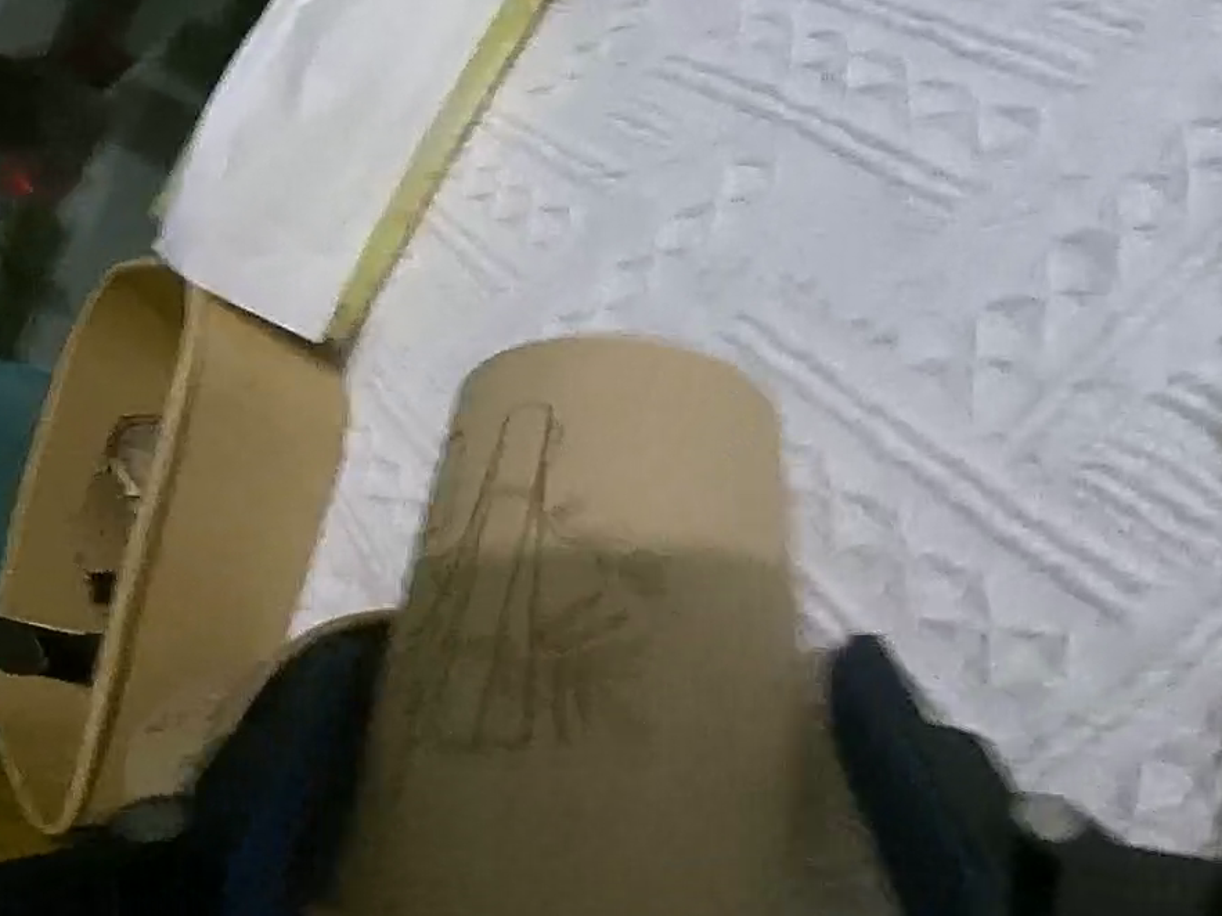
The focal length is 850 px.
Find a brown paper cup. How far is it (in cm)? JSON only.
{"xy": [586, 779], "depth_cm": 8.4}
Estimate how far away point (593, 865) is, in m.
0.078
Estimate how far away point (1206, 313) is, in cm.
11.1
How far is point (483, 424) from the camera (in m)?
0.116
